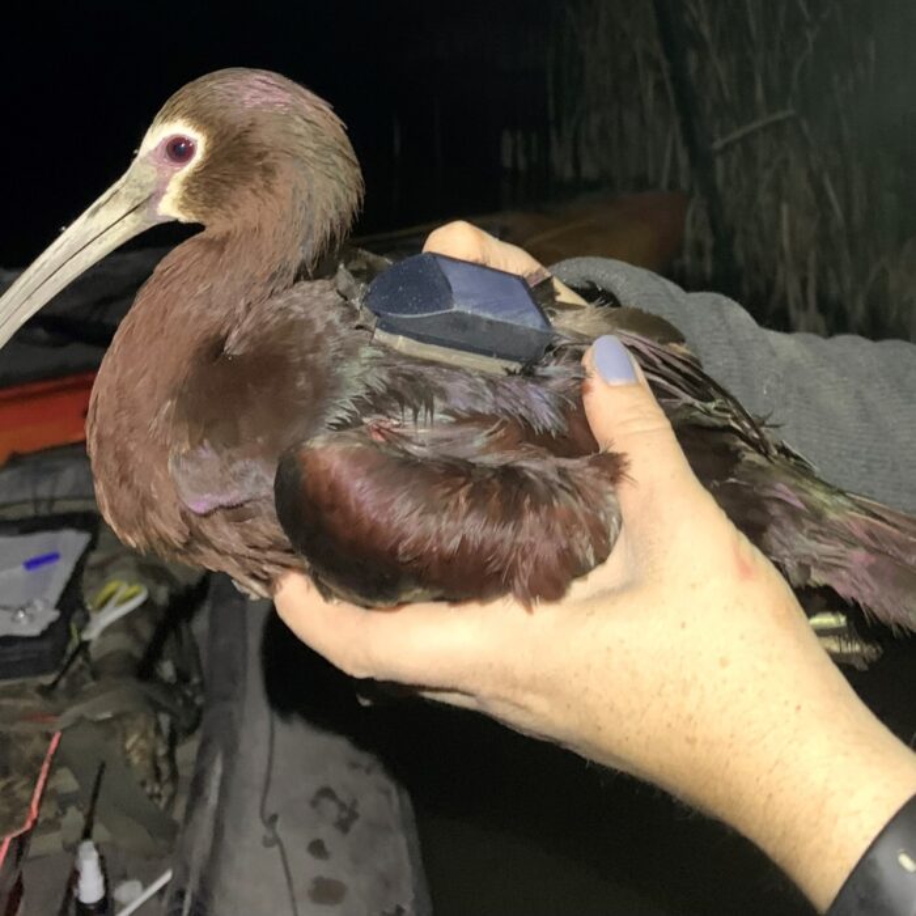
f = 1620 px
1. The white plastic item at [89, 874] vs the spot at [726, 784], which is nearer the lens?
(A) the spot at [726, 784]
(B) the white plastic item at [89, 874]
A
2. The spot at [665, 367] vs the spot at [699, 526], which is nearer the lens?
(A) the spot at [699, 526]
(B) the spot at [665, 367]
A
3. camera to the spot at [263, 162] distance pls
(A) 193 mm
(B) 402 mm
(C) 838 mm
C
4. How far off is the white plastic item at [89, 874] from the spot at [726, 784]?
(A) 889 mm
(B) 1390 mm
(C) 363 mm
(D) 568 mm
D
